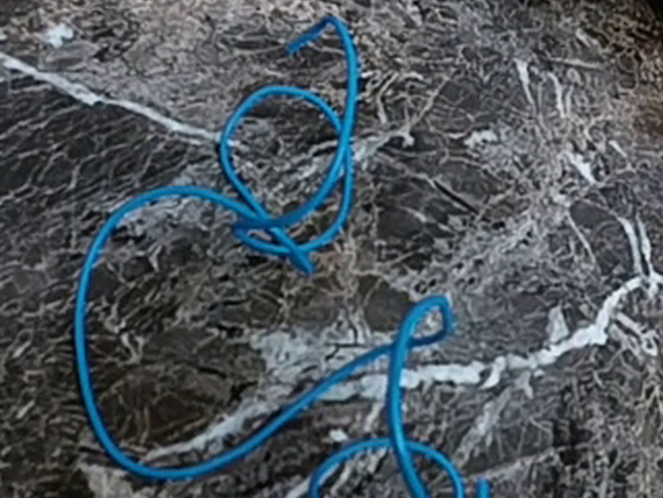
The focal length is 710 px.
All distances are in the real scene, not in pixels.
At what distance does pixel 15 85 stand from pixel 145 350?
0.261 feet

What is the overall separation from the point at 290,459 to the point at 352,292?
0.05 m

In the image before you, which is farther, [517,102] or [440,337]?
[517,102]

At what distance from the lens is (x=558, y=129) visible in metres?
0.26

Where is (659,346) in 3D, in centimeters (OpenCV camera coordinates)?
(11.2, 3.1, 22.3)

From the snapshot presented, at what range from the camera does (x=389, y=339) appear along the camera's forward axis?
0.18 m

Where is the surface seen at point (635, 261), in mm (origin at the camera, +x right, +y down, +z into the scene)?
(109, 2, 239)

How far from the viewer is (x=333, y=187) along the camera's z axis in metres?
0.20

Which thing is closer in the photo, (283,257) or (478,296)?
(283,257)

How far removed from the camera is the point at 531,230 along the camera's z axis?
0.727 ft

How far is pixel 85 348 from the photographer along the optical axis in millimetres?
145

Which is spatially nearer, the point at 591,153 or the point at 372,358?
the point at 372,358

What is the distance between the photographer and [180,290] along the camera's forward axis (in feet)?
0.53

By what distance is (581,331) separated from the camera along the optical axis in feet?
0.69

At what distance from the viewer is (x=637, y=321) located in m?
0.22

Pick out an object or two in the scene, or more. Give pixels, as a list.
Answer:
- loose blue cable (304, 259)

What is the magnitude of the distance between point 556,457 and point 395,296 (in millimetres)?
63

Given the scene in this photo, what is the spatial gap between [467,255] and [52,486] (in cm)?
13.0
